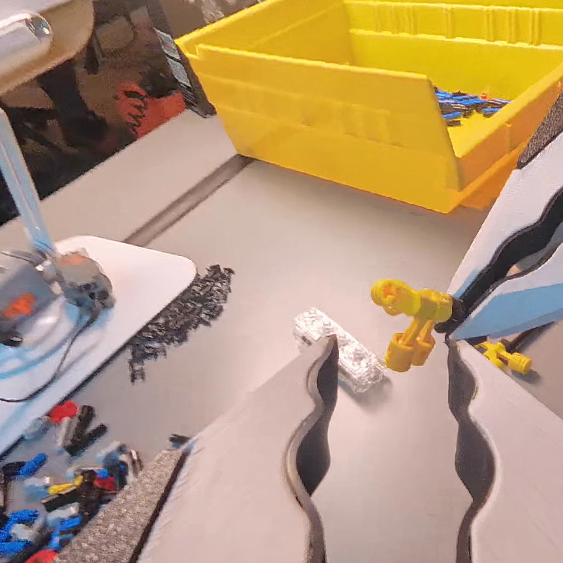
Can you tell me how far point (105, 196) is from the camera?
0.600m

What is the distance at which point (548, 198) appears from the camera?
182 millimetres

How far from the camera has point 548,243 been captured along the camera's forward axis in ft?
0.621

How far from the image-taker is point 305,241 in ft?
1.438

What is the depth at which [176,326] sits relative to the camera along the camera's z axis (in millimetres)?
389

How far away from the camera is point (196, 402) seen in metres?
0.329

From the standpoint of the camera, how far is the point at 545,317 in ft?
0.555

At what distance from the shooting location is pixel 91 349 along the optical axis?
0.392 metres

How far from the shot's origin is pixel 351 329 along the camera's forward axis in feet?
1.120
